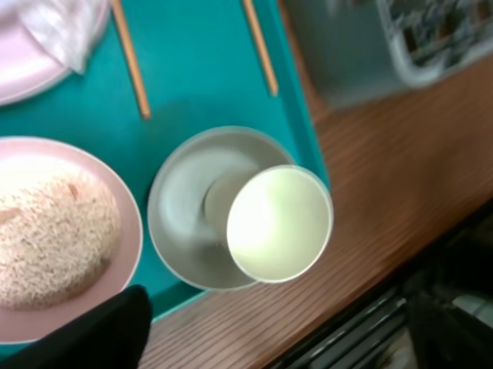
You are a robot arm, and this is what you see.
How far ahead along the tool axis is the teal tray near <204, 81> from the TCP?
Roughly 21.1cm
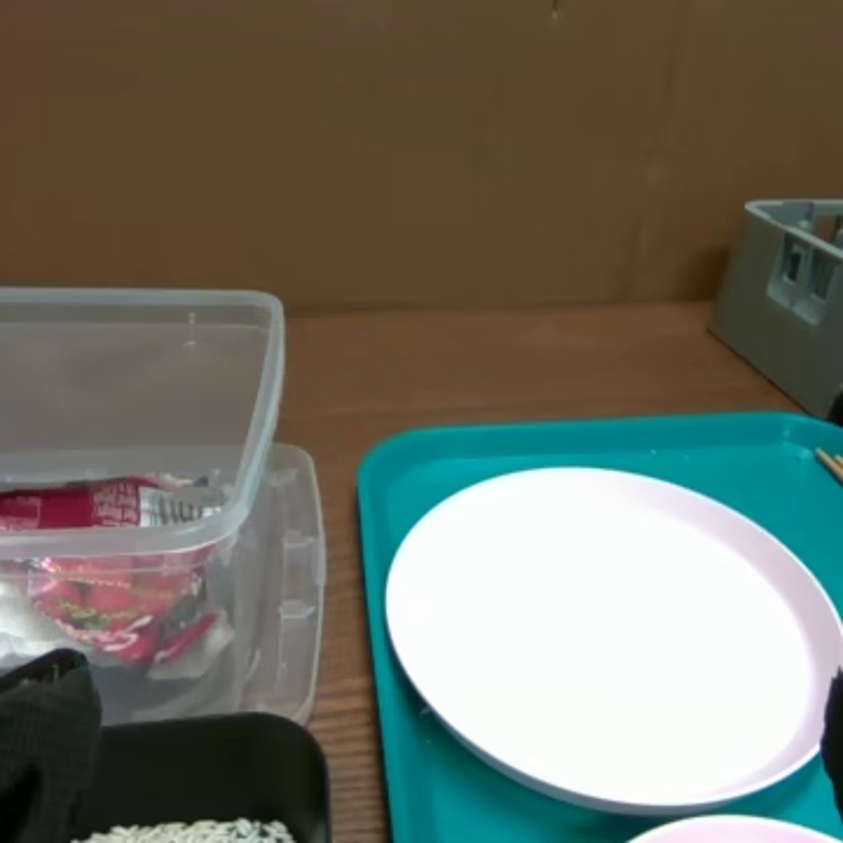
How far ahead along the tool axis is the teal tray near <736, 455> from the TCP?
Roughly 33.0cm
